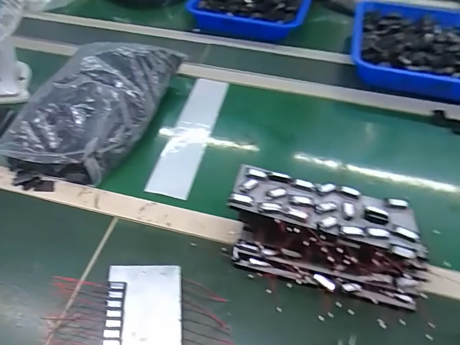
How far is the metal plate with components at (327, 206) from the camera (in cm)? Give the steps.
Edges: (234, 183), (420, 235)
Physical span ≈ 21.5 cm
Span in pixels = √((420 − 234)² + (235 − 183)²) = 193 px
Focal length ≈ 360 px
Depth = focal length × physical span ÷ span in pixels = 360 × 21.5 ÷ 193 = 40.1 cm
